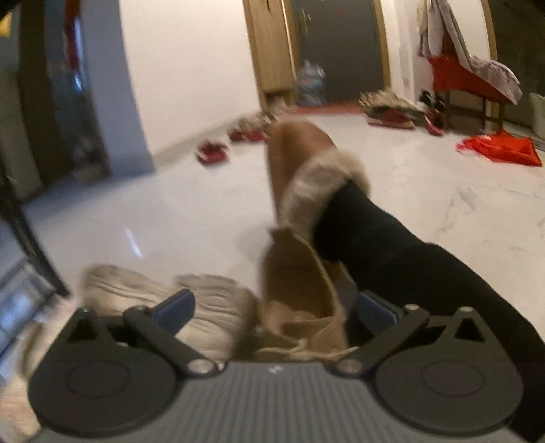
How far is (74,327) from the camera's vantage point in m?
0.065

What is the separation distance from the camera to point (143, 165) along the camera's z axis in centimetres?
94.8

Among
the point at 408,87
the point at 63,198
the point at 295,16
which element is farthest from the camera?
the point at 295,16

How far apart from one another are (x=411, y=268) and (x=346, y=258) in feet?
0.240

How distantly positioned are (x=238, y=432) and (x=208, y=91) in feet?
4.542

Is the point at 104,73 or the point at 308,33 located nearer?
the point at 104,73

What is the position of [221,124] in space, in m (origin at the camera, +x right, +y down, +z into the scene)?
(-0.288, -0.584, 1.270)

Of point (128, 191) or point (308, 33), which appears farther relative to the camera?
point (308, 33)

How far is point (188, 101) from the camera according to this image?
1.033m

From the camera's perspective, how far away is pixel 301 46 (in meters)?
2.101

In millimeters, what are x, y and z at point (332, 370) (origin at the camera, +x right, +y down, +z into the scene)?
(15, 37, 58)

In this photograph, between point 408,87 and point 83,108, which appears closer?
point 83,108

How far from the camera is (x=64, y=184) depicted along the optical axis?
1.422 metres

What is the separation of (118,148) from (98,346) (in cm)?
120.6

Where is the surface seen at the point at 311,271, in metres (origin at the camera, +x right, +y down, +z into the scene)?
(0.030, 0.032, 0.205)

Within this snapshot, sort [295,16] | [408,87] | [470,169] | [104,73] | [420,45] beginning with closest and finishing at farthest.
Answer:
[470,169], [104,73], [420,45], [408,87], [295,16]

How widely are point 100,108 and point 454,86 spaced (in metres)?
1.680

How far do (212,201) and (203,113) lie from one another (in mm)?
767

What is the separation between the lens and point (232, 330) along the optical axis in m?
0.209

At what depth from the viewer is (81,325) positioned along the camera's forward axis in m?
0.069

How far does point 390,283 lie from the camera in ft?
0.589

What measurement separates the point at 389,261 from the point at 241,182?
21.62 inches

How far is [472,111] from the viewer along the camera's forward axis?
3.072 feet
